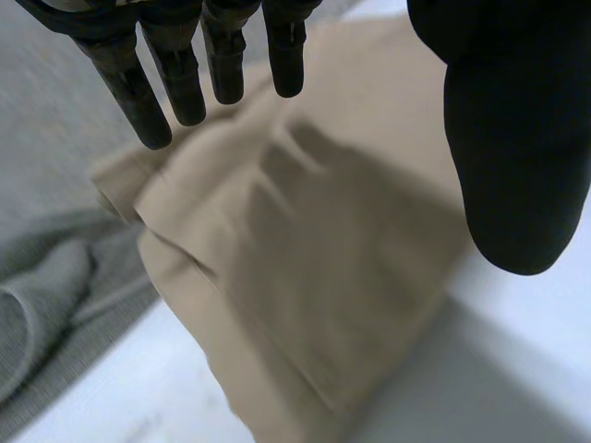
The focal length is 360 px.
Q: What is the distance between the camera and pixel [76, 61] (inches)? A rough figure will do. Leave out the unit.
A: 23
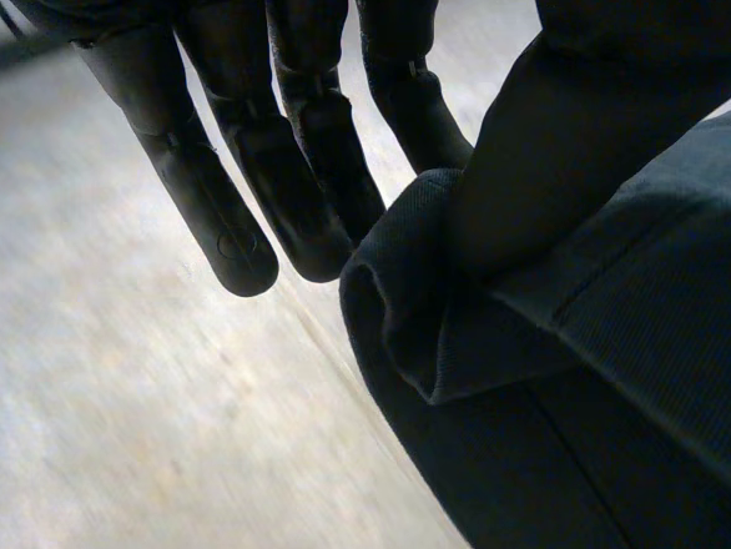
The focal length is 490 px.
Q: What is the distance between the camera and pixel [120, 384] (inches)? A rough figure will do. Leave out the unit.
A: 30
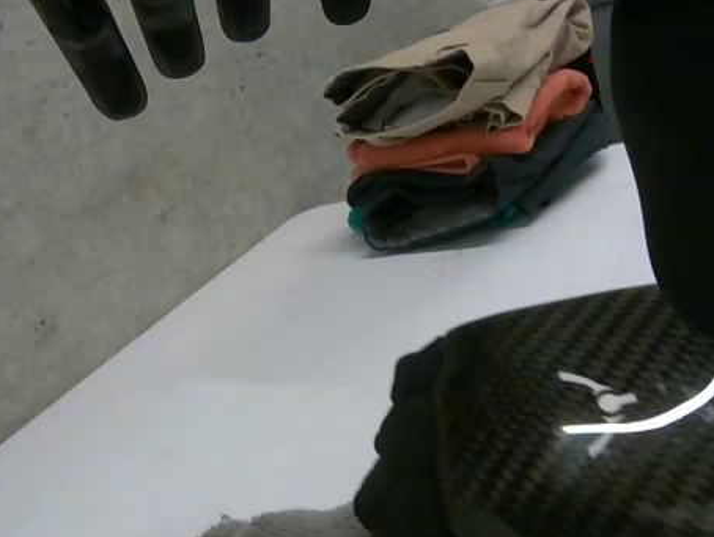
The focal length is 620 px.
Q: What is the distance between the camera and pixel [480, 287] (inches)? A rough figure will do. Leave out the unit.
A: 20
